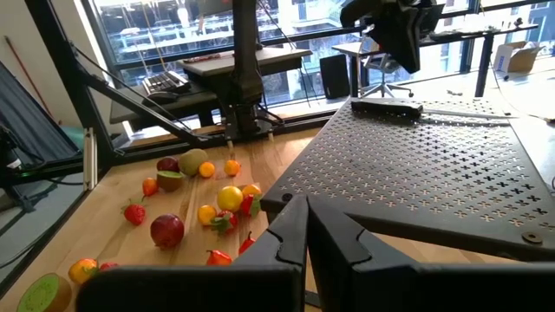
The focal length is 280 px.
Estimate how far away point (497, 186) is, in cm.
22.2
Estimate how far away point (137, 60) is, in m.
3.36
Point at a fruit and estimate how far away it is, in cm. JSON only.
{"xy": [166, 226], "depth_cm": 39.8}
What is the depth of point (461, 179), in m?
0.24
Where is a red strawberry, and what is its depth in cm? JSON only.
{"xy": [135, 211], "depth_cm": 46.9}
